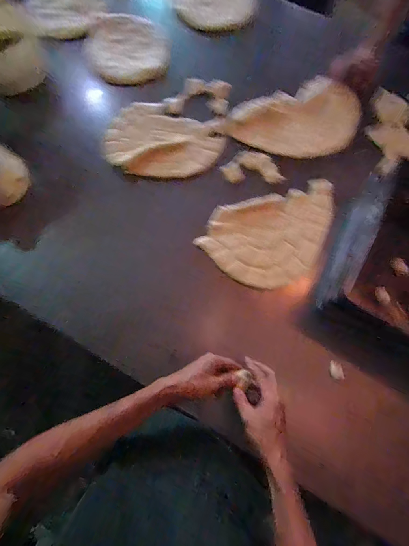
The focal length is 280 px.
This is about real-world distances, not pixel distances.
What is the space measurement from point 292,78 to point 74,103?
30.42 inches

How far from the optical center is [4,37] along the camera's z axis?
724mm

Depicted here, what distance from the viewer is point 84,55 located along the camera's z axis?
35.12 inches

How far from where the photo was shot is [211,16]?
973 millimetres

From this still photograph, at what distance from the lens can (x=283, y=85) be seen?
1060 mm

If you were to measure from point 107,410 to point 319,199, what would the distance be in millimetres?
653

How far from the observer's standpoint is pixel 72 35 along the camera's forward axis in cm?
91.2

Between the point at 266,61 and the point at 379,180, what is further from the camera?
the point at 266,61

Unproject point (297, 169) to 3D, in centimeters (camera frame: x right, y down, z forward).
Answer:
(25.0, -27.6, 75.9)

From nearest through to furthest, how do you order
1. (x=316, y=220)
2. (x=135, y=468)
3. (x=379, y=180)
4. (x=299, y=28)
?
(x=135, y=468)
(x=379, y=180)
(x=316, y=220)
(x=299, y=28)

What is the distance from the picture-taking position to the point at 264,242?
67.9 centimetres

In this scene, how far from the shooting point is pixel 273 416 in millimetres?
454

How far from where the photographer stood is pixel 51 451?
1.132ft

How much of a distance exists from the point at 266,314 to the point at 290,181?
1.182 feet

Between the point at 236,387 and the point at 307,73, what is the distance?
1.093 metres

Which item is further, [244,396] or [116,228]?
[116,228]

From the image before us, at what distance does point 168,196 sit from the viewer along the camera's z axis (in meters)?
0.729

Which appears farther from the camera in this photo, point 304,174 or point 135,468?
point 304,174

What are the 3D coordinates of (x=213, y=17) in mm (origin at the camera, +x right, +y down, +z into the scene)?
(30, -891, 977)

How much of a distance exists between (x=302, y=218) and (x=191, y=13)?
841 mm

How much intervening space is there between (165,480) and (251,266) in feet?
1.417

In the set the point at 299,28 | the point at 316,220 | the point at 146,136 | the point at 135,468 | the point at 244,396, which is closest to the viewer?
the point at 135,468

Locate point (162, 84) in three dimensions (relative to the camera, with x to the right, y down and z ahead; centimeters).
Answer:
(-15.9, -70.8, 105.3)
